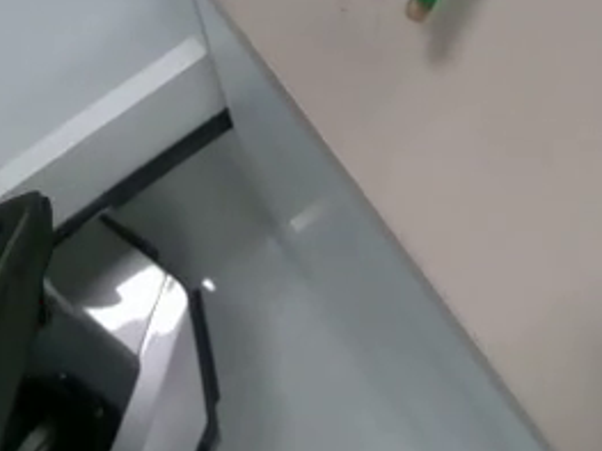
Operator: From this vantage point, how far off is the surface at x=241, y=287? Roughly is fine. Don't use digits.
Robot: forty inches
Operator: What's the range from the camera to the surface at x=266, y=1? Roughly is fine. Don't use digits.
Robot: eleven inches
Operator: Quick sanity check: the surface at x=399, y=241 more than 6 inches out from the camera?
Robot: yes
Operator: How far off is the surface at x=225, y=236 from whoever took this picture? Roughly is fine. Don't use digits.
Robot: forty inches
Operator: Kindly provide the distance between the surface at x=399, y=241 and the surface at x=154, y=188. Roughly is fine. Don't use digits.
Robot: thirty-two inches
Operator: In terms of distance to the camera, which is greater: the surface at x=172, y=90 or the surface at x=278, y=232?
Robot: the surface at x=278, y=232
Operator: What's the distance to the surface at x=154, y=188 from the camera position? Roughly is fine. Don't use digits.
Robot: forty-one inches
